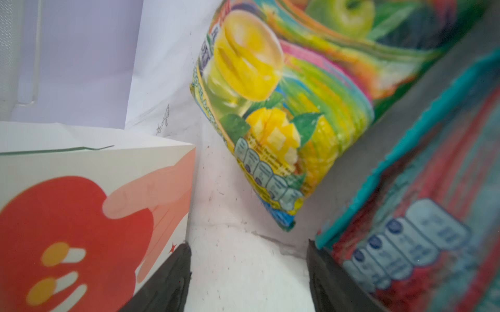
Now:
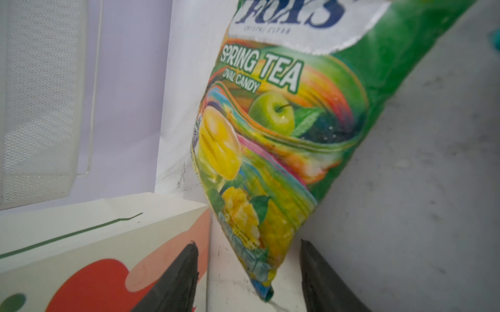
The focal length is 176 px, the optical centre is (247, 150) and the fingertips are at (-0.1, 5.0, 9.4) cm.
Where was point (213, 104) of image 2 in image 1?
[243, 6]
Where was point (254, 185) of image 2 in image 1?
[299, 102]
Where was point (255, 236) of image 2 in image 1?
[290, 161]
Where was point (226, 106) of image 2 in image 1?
[266, 6]
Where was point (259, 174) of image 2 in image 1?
[308, 88]
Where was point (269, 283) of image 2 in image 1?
[295, 213]
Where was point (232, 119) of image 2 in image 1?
[276, 22]
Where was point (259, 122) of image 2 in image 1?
[321, 21]
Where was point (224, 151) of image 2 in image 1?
[254, 66]
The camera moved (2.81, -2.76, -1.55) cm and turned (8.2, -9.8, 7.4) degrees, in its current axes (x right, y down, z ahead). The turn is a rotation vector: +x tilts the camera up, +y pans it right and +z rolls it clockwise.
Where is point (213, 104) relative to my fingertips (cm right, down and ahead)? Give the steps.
Same point in image 1: (243, 6)
Lens distortion: small
With the camera's turn undone = (243, 6) rotated by (-8.2, 9.8, -7.4) degrees = (257, 43)
Parallax in y = 43 − 104 = -61 px
Pixels from centre = 43 − 150 = -107 px
Depth = (focal length × move down − pixels from centre × move ahead) / parallax = (176 × (-2.76) − (-107) × (-1.55)) / (-61) = (-485.76 − 165.85) / (-61) = -651.61 / (-61) = 10.7 cm
Right of the camera = (x − centre x) × depth / focal length = (213 − 247) × 10.7 / 176 = -2.1 cm
Down from the camera = (y − centre y) × depth / focal length = (104 − 150) × 10.7 / 176 = -2.8 cm
From the fingertips = (right, down, depth) − fingertips = (-2.1, -2.8, 10.7) − (-0.1, 5.0, 9.4) = (-2.0, -7.8, 1.3) cm
Between the fingers? no
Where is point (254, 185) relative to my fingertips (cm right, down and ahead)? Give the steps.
Same point in image 1: (299, 102)
Lens distortion: small
With the camera's turn undone = (299, 102) rotated by (-8.2, 9.8, -7.4) degrees = (326, 118)
Parallax in x = 326 − 254 = 72 px
Pixels from centre = 326 − 247 = 79 px
Depth = (focal length × move right − pixels from centre × move ahead) / parallax = (176 × 2.81 − 79 × (-1.55)) / 72 = (494.56 − (-122.45)) / 72 = 617.01 / 72 = 8.6 cm
Right of the camera = (x − centre x) × depth / focal length = (254 − 247) × 8.6 / 176 = 0.3 cm
Down from the camera = (y − centre y) × depth / focal length = (185 − 150) × 8.6 / 176 = 1.7 cm
From the fingertips = (right, down, depth) − fingertips = (0.3, 1.7, 8.6) − (-0.1, 5.0, 9.4) = (0.4, -3.3, -0.8) cm
Between the fingers? no
